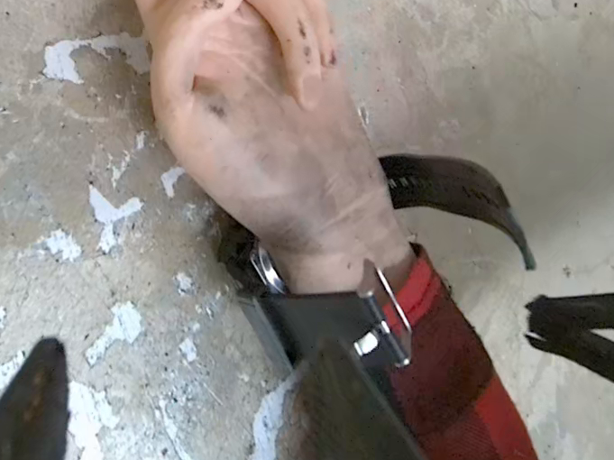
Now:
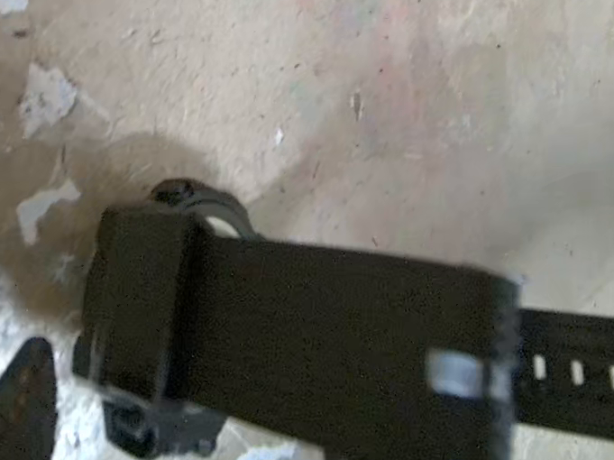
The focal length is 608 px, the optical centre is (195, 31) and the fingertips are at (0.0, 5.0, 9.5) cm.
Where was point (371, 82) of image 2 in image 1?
[371, 98]
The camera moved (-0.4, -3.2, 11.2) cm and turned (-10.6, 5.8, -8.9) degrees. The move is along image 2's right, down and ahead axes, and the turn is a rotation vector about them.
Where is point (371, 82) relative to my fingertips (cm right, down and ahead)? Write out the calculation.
Match in image 1: (371, 98)
Lens distortion: small
Corrected for the turn = (371, 98) rotated by (10.6, -5.8, 8.9) degrees = (302, 6)
Parallax in y = 6 − 82 = -76 px
Pixels from centre = 6 − 31 = -25 px
Depth = (focal length × move down − pixels from centre × move ahead) ÷ parallax = (608 × (-3.2) − (-25) × 11.2) ÷ (-76) = (-1945.6 − (-280)) ÷ (-76) = -1665.6 ÷ (-76) = 21.9 cm
Right of the camera = (x − centre x) × depth ÷ focal length = (371 − 195) × 21.9 ÷ 608 = 6.3 cm
Down from the camera = (y − centre y) × depth ÷ focal length = (82 − 31) × 21.9 ÷ 608 = 1.8 cm
From the fingertips = (right, down, depth) − fingertips = (6.3, 1.8, 21.9) − (0.0, 5.0, 9.5) = (6.3, -3.2, 12.4) cm
Between the fingers? no
